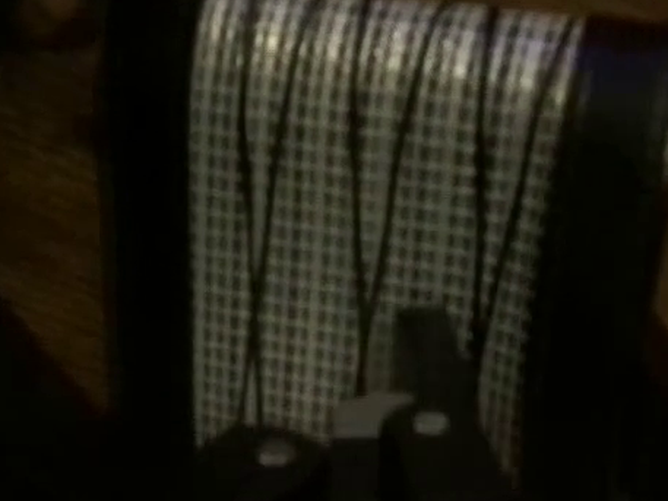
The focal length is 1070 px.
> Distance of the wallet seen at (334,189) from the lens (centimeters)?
That's 15.6 centimeters.
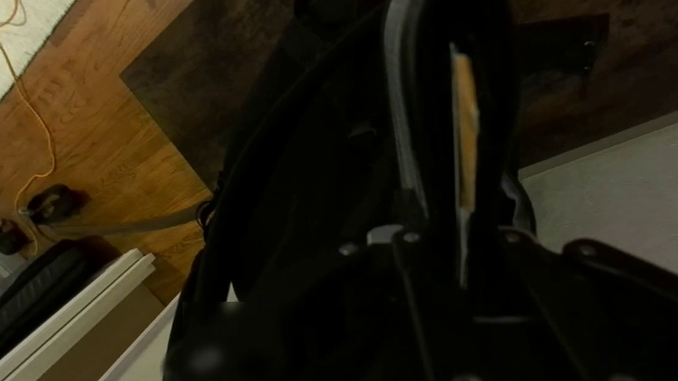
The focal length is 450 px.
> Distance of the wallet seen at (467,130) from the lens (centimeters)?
That's 13.4 centimeters.
